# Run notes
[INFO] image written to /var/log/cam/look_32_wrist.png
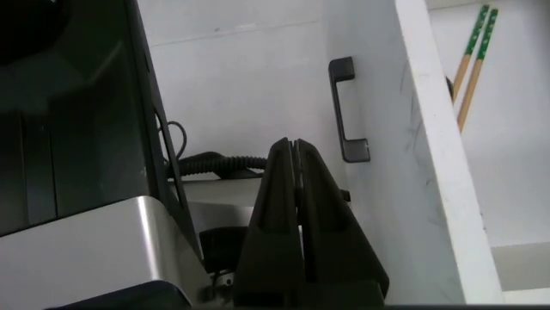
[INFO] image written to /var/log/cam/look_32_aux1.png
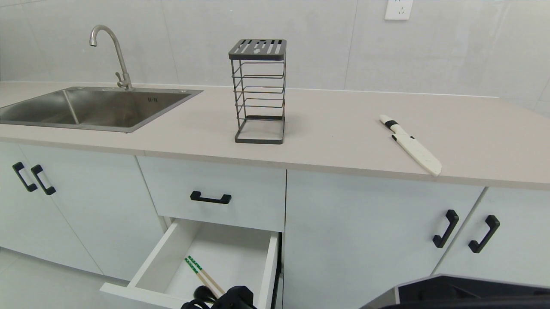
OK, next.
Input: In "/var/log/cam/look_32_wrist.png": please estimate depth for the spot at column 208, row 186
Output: I'd say 504 mm.
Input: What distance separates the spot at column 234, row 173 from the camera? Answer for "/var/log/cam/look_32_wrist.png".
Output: It's 506 mm away.
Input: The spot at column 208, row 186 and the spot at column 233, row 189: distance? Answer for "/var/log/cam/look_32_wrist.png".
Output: Roughly 47 mm.
